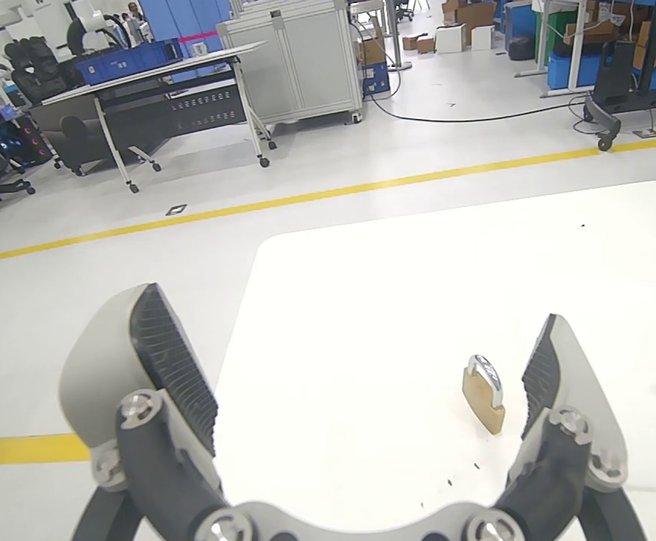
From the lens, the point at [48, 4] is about 333.4 centimetres away.
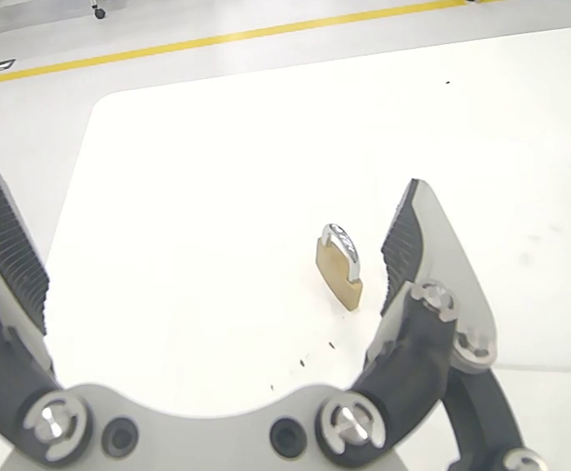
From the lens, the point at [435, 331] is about 9.0 centimetres away.
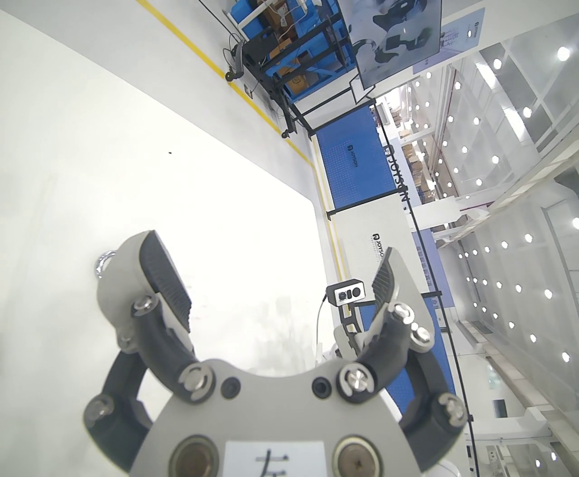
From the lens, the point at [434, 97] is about 444.2 centimetres away.
